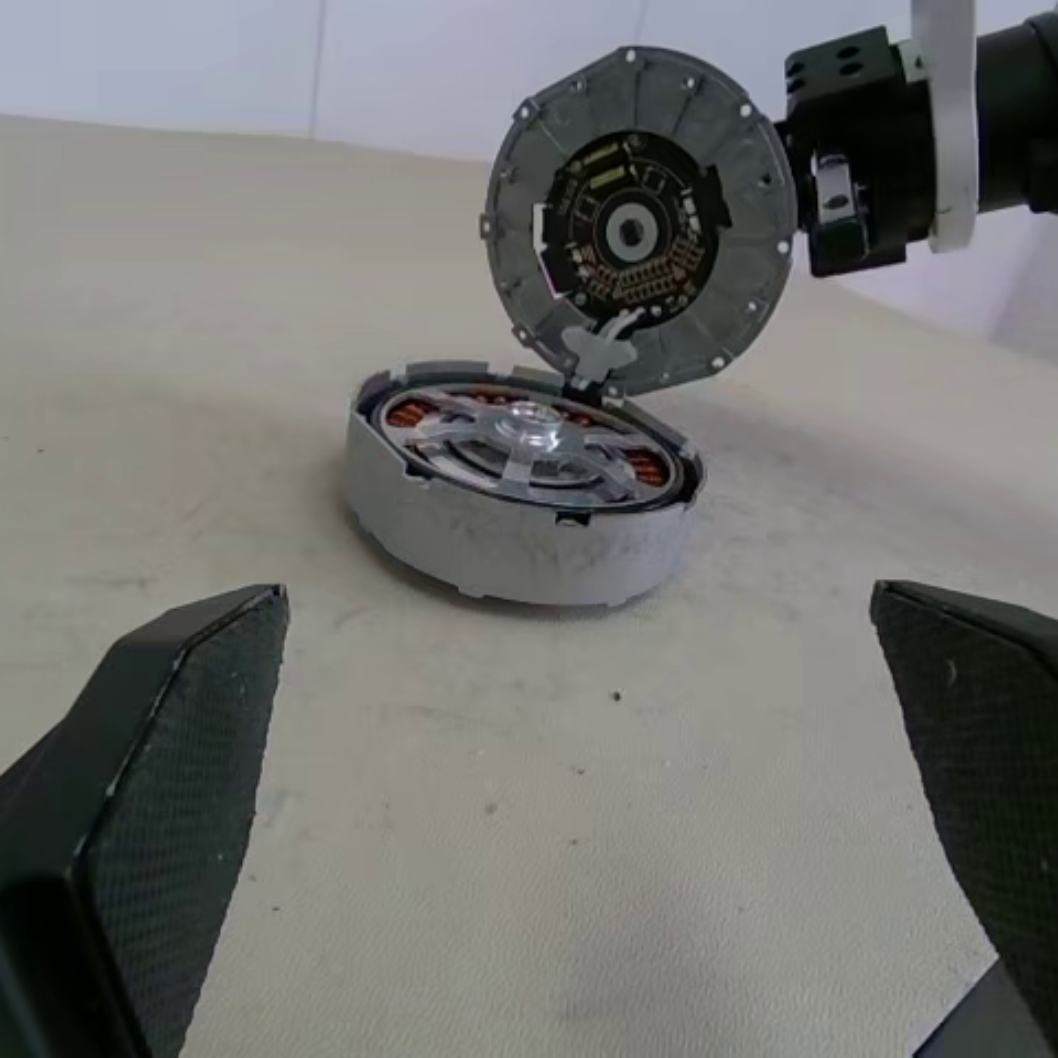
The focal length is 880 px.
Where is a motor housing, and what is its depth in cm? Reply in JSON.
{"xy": [516, 510], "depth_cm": 19.7}
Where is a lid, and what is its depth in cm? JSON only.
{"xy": [642, 219], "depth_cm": 23.2}
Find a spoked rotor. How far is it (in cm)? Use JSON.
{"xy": [541, 441], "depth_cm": 22.6}
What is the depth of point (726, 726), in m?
0.19
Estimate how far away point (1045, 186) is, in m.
0.24
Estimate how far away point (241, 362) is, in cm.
31.0
